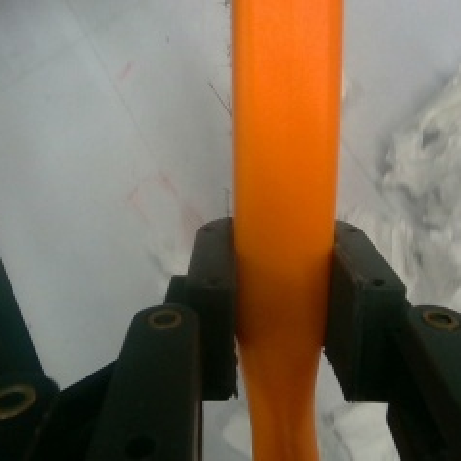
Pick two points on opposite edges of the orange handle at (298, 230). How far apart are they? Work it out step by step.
Physical size ≈ 2.1 cm
Opposite edges: (235, 230), (333, 230)
Size in pixels = 333 - 235 = 98 px
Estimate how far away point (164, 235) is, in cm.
22.9
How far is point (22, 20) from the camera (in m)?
0.278
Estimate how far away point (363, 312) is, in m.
0.075
